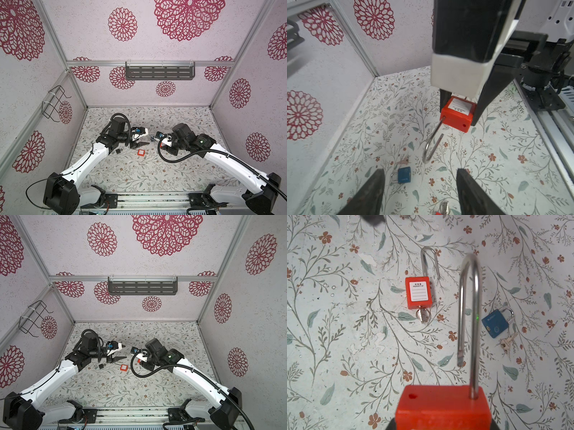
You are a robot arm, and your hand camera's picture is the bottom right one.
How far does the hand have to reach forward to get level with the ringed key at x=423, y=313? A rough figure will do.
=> 23 centimeters.
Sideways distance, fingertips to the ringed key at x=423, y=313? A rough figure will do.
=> Left by 3 centimeters.
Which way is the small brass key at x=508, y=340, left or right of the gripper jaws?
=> Right.
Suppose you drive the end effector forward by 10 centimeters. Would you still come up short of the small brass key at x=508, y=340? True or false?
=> True.
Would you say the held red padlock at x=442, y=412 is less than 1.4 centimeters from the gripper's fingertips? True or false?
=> False.
